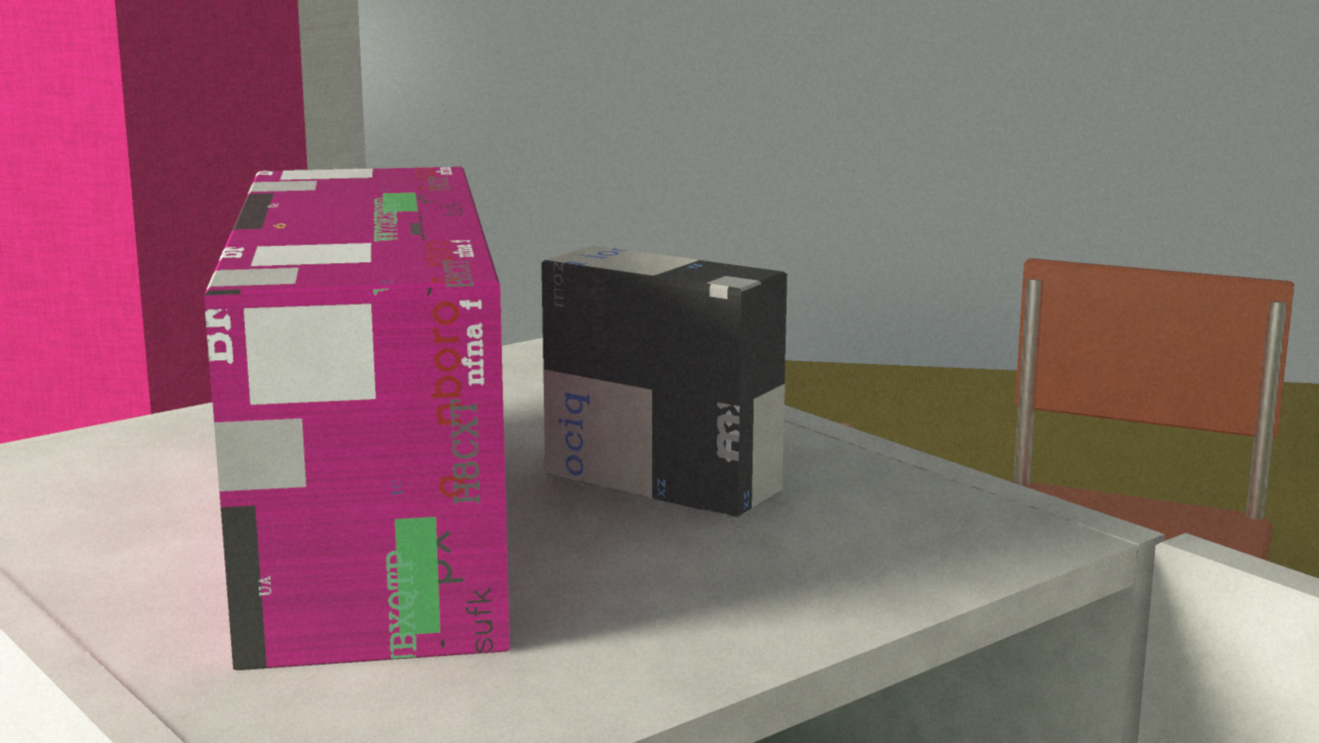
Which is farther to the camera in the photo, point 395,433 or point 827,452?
point 827,452

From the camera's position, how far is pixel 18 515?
49.9 centimetres

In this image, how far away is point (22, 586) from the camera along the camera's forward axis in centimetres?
44.8

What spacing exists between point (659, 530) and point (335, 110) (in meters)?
5.50

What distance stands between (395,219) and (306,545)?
10.5 cm

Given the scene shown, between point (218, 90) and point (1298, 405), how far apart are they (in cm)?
377.5

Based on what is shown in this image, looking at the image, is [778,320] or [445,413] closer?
[445,413]

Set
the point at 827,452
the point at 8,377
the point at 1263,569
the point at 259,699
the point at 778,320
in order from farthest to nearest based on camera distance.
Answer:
the point at 8,377 → the point at 827,452 → the point at 778,320 → the point at 1263,569 → the point at 259,699

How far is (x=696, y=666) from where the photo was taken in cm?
40.2

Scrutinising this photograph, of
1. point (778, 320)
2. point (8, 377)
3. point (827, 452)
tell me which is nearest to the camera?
point (778, 320)

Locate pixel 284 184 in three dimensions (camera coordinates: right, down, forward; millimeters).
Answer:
(-116, -58, 510)

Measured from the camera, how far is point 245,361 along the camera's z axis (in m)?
0.38

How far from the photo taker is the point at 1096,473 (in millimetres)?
4245

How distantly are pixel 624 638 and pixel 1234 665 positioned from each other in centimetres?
17.9

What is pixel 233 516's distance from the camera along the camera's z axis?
1.271 feet

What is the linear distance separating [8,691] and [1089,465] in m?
4.10

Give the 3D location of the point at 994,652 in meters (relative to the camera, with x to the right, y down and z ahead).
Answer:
(0.107, 0.090, 0.529)

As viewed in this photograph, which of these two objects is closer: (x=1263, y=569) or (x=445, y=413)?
(x=445, y=413)

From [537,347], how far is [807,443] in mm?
160

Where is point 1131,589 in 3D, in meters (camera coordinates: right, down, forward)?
(0.138, 0.064, 0.482)

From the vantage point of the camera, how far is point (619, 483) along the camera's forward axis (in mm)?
518

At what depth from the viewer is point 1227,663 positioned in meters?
0.47

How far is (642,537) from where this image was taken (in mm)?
482
